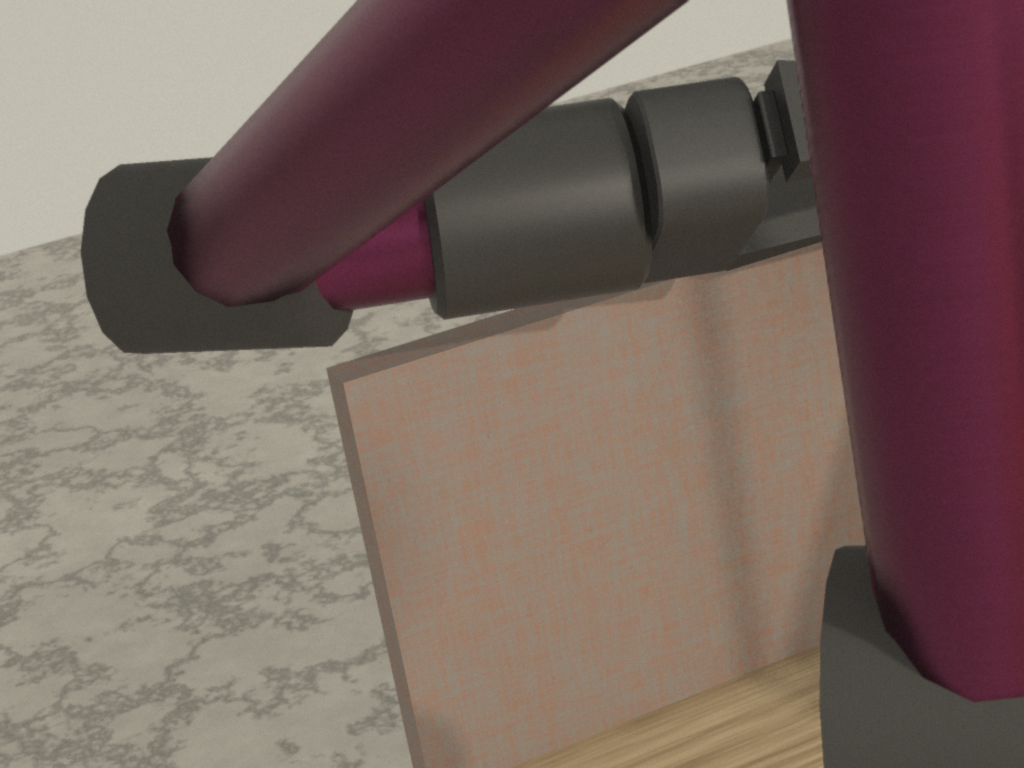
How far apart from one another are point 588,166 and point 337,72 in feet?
0.57

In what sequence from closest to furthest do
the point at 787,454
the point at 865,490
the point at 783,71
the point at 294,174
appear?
1. the point at 865,490
2. the point at 294,174
3. the point at 783,71
4. the point at 787,454

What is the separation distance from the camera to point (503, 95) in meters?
0.44

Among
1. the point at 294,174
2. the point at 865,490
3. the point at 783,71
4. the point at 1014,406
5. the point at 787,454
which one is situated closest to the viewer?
the point at 1014,406

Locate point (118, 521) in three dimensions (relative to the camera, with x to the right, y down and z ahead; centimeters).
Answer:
(-64.5, 22.5, 306.7)

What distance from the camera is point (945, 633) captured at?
1.321 feet

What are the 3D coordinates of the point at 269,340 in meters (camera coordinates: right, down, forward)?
(-0.083, -0.015, 0.639)

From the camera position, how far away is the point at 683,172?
2.059 ft

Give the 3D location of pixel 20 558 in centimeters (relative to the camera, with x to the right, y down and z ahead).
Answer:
(-78.8, 28.0, 299.7)

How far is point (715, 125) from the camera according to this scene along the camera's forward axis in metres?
0.63

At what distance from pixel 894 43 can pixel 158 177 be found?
369 mm

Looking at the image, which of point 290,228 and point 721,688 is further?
point 721,688

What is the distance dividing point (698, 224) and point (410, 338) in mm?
3001

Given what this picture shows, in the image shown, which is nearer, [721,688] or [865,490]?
[865,490]

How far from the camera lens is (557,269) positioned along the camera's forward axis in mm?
647

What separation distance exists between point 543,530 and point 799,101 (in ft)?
0.72

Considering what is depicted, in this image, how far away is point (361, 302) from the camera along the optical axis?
65.4 centimetres

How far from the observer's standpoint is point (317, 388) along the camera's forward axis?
3466mm

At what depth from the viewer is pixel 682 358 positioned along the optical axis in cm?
75.8

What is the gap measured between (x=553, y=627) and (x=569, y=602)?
12mm

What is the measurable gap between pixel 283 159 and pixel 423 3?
4.18 inches

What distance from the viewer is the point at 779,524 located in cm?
80.3

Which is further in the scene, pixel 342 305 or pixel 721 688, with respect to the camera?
pixel 721 688
